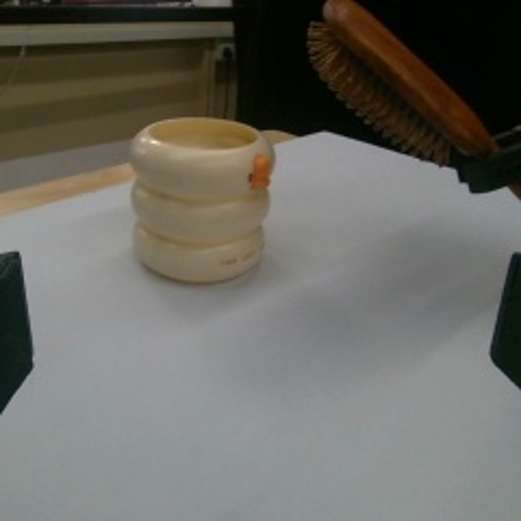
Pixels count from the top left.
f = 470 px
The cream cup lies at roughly 30.9 cm from the camera.
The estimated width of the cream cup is 9.5 cm.
